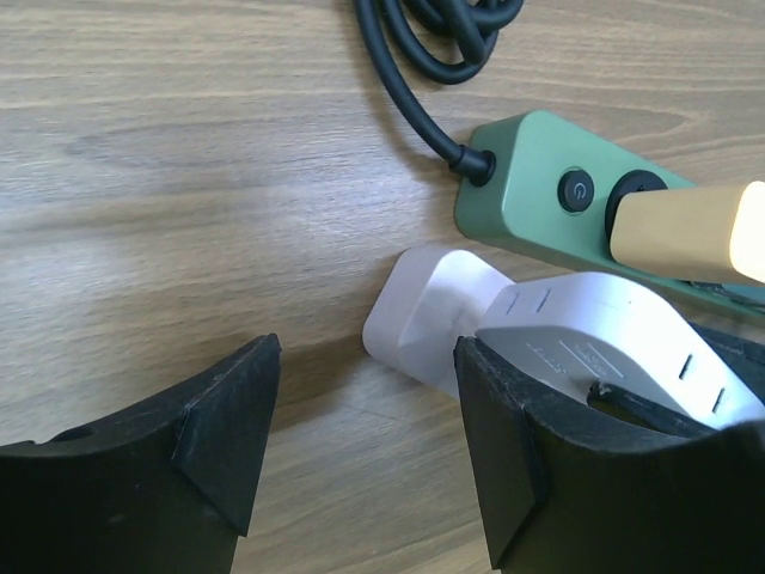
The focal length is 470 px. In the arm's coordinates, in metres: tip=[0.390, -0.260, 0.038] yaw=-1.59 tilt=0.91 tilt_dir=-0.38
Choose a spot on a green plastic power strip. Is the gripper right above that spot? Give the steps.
Green plastic power strip: at (514, 214)
Spot straight below the gripper: (345, 335)
Error right in the image ≈ 0.051 m
Error up in the image ≈ 0.042 m
Image right, in the arm's axes = (cos(yaw), sin(yaw)) = (cos(-1.59), sin(-1.59)) = (-0.019, -1.000)
Image up, in the arm's axes = (-sin(yaw), cos(yaw)) = (1.000, -0.019)
Move = error right × image right + error up × image up = 0.051 × (-0.019, -1.000) + 0.042 × (1.000, -0.019) = (0.041, -0.052) m
New position = tip + move = (0.390, -0.260) + (0.041, -0.052) = (0.431, -0.312) m
Distance to move = √(0.041² + (-0.052)²) = 0.066 m
Lined up (within 0.02 m)? 0.066 ≥ 0.02, so no
